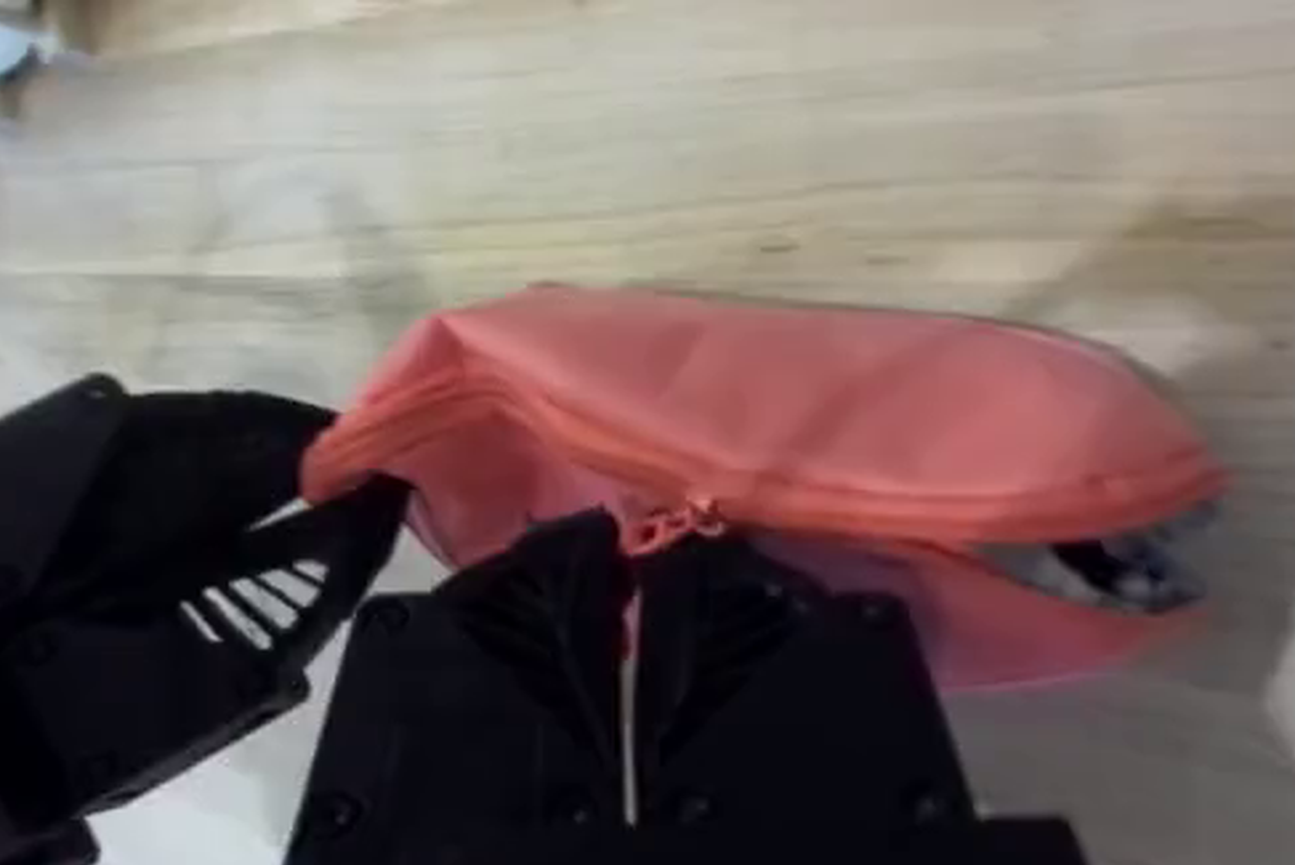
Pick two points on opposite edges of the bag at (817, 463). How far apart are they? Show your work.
Real size: about 18.6 cm
Endpoints: (386, 356), (1170, 551)
Size in the image = sqrt((1170 - 386)^2 + (551 - 356)^2) = 808 px
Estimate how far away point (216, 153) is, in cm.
39.1
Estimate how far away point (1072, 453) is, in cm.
19.2
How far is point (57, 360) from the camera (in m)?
0.456
